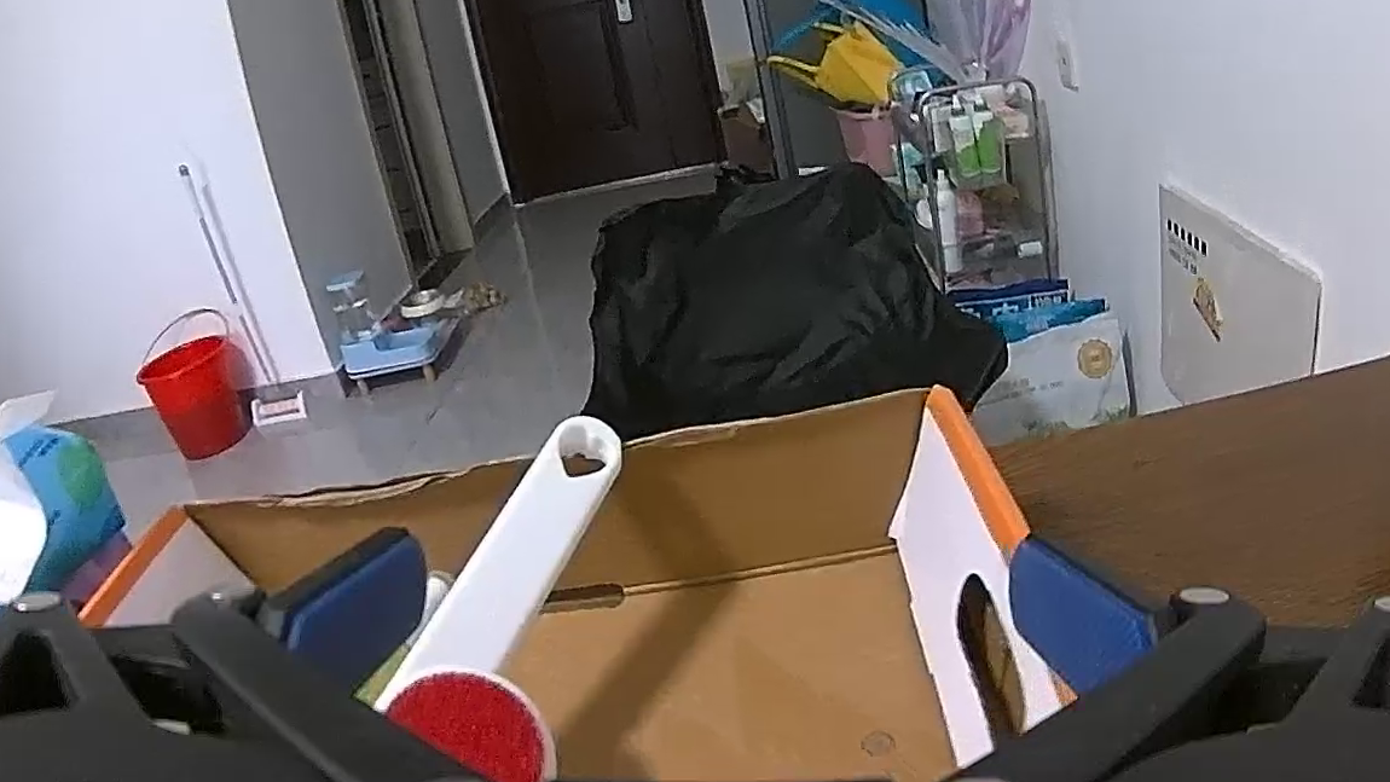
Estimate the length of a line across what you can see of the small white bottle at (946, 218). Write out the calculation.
True span ≈ 22.6 cm
Endpoints: (943, 168), (951, 276)
Span in the image = sqrt((951 - 943)^2 + (276 - 168)^2) = 108 px
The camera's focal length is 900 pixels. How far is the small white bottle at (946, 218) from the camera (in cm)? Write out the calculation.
Distance from the camera = focal length * true span / span in the image = 900 * 22.6 / 108 = 188.3 cm
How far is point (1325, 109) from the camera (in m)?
0.763
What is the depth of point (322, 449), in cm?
233.8
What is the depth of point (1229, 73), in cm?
95.1
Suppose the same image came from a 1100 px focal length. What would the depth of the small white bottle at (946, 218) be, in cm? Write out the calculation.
Distance from the camera = focal length * true span / span in the image = 1100 * 22.6 / 108 = 230.2 cm
